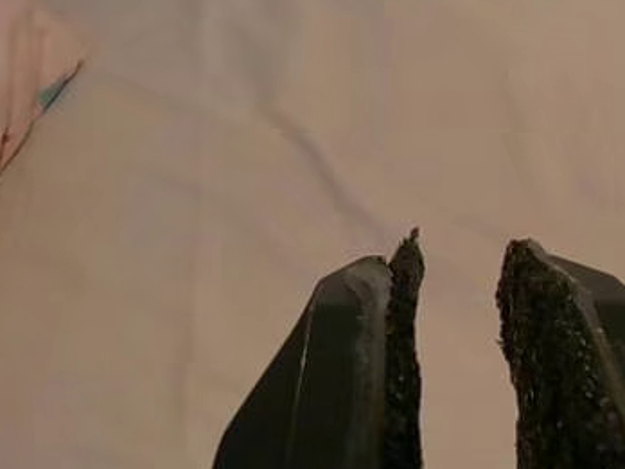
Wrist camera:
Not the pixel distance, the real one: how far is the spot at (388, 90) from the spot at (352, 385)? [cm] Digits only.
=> 46.6
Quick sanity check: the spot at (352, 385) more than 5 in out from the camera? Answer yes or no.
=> No
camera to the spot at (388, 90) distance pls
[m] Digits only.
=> 0.516
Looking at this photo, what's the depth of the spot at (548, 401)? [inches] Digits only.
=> 3.1
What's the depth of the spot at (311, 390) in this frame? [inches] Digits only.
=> 2.8
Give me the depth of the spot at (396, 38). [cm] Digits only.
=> 55.1
